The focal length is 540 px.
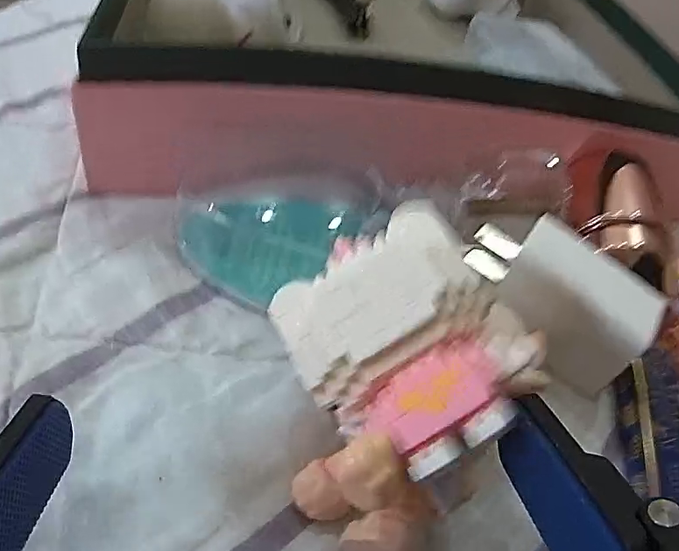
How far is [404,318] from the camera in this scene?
0.105 m

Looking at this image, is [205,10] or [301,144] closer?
[301,144]

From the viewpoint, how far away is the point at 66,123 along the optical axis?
19.3cm

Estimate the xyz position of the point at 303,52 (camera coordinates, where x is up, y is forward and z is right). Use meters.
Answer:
(0.065, 0.149, -0.010)

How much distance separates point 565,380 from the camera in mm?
163

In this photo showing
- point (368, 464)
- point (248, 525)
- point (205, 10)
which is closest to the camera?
point (368, 464)

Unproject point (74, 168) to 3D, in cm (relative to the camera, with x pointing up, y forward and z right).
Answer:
(3.9, 17.8, -9.6)

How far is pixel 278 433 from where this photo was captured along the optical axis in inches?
5.32

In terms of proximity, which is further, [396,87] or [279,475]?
[396,87]

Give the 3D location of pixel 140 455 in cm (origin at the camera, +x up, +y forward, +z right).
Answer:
(-4.6, 12.3, -4.8)

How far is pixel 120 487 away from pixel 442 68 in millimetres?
151

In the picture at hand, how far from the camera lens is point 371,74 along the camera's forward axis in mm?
157

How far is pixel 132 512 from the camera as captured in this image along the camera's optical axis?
0.370 ft

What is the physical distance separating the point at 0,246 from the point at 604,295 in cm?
18.7

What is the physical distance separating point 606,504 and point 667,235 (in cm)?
12.8

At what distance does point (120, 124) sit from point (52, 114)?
2.65 inches

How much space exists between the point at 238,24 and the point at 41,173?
9.9 centimetres

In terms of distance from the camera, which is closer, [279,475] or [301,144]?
[279,475]

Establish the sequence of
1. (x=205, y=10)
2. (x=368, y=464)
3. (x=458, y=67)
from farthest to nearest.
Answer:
(x=205, y=10) > (x=458, y=67) > (x=368, y=464)

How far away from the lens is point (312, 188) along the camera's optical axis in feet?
0.584

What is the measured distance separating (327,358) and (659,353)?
0.417ft

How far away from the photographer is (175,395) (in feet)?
0.443

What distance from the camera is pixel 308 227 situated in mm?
176
